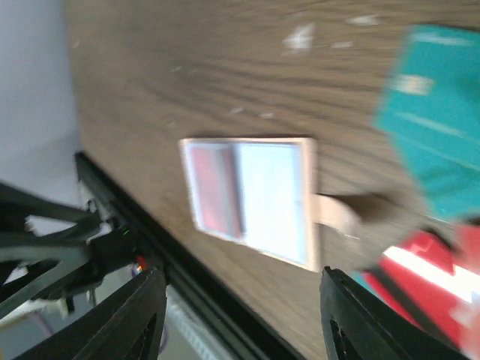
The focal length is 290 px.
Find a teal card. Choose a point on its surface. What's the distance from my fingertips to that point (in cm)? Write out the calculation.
Where the fingertips would meet: pixel (243, 285), depth ≈ 9.5 cm
Teal card: pixel (430, 106), depth ≈ 14.6 cm
Ahead = object depth − fingertip depth = 14.6 − 9.5 = 5.1 cm
Right of the fingertips ≈ 9.5 cm
Down from the fingertips ≈ -7.1 cm
Straight-line distance = √(ahead² + right² + down²) = √(5.1² + 9.5² + (-7.1)²) = 12.9 cm
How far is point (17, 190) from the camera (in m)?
0.188
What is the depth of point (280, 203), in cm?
23.1
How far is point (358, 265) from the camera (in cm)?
20.0
